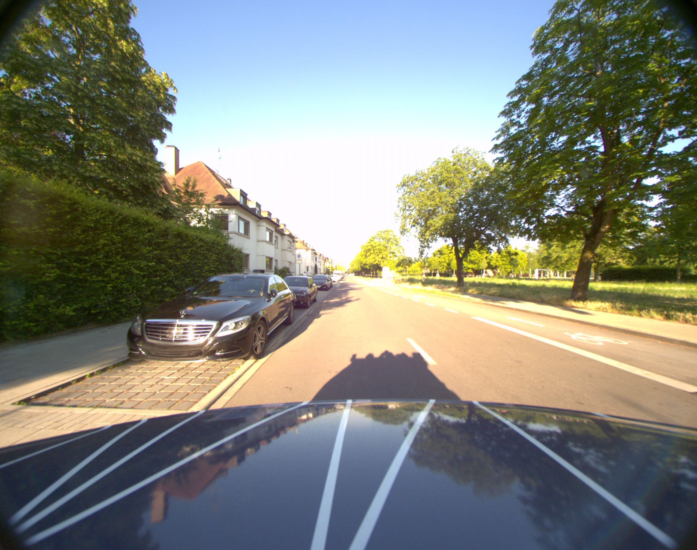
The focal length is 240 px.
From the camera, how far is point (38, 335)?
4672 mm

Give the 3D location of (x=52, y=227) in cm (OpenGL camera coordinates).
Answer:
(-575, 97, -473)

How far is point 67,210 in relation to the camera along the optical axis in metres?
4.98

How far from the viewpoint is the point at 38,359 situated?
4225 mm

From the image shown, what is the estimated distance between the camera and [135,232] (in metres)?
6.56

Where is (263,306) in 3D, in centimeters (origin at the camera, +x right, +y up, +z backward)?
(-175, -59, -496)

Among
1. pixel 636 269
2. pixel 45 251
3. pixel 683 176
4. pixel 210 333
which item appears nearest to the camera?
pixel 210 333

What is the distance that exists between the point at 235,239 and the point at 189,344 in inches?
718

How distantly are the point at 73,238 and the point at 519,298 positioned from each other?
52.2 ft

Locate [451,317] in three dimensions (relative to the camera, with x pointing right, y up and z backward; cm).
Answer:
(360, -139, -864)

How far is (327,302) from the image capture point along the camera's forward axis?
13.9m

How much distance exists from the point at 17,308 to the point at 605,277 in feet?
186

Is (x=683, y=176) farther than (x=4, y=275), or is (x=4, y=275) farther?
(x=683, y=176)

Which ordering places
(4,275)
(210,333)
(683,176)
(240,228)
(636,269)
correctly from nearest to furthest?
(210,333) < (4,275) < (683,176) < (240,228) < (636,269)

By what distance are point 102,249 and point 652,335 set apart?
41.0 feet

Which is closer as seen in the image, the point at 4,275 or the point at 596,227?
the point at 4,275

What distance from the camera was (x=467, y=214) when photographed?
54.2 feet

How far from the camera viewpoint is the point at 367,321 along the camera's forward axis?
27.2 ft

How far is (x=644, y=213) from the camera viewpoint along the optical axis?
9.68 metres

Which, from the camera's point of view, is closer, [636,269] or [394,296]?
[394,296]

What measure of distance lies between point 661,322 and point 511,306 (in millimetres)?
3892

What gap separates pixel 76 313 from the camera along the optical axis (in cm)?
508

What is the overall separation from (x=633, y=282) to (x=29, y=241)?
4701 centimetres
